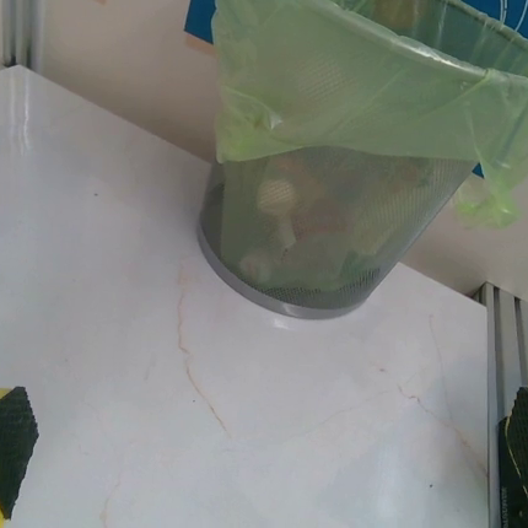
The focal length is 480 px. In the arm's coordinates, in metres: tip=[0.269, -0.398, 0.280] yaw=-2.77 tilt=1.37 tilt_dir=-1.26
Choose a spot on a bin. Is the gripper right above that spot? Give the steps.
Bin: at (370, 86)
Going straight down, the gripper lands: below the picture
Error right in the picture ≈ 0.073 m
Error up in the picture ≈ 0.248 m
Picture right, in the arm's axes = (cos(yaw), sin(yaw)) = (cos(-2.77), sin(-2.77)) = (-0.932, -0.363)
Picture up, in the arm's axes = (-sin(yaw), cos(yaw)) = (0.363, -0.932)
Move = error right · picture right + error up · picture up = 0.073 · (-0.932, -0.363) + 0.248 · (0.363, -0.932) = (0.022, -0.258) m
New position = tip + move = (0.269, -0.398) + (0.022, -0.258) = (0.291, -0.656) m
Length of the move = √(0.022² + (-0.258)²) = 0.259 m
Lined up (within 0.02 m)? 0.259 ≥ 0.02, so no
